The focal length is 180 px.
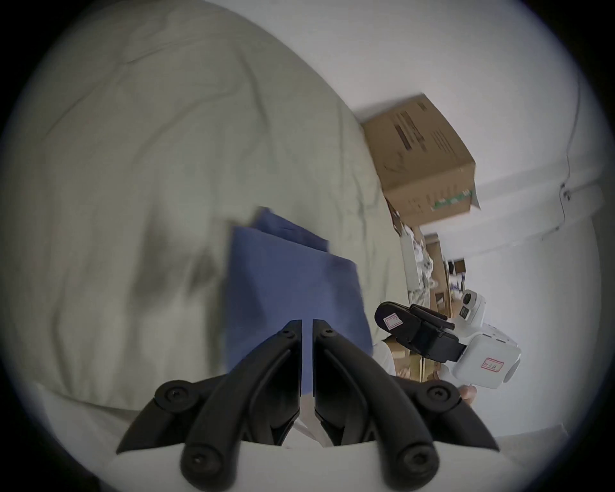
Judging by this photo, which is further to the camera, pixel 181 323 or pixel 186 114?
pixel 186 114

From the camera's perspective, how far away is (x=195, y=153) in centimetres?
15.7

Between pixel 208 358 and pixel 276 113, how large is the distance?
1.290 ft

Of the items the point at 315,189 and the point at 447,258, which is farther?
the point at 447,258

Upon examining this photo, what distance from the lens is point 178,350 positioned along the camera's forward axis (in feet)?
0.355

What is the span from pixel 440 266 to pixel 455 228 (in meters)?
1.346

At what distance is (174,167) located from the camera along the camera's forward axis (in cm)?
13.7

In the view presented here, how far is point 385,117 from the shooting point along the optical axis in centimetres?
88.2

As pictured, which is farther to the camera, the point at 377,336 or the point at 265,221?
the point at 377,336

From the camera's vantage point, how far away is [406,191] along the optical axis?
77.2cm

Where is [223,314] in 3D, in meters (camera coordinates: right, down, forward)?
(-0.077, 0.062, 0.150)

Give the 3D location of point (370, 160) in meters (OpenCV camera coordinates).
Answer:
(0.303, -0.418, 0.791)

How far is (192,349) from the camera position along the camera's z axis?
0.118 m

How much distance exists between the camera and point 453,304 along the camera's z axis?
70.87 inches

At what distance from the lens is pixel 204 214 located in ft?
0.514

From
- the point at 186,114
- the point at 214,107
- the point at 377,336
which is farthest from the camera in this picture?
the point at 377,336

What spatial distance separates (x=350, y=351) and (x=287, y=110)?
43.1 centimetres

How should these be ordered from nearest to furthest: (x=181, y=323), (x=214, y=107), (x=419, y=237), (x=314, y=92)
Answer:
(x=181, y=323) < (x=214, y=107) < (x=314, y=92) < (x=419, y=237)

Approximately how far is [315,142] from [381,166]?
2.052 feet

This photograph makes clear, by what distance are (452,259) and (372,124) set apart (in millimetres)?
2421

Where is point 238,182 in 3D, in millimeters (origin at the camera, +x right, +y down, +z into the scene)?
(-81, -76, 195)

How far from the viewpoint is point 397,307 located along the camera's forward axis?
0.204m

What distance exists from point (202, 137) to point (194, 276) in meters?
0.157
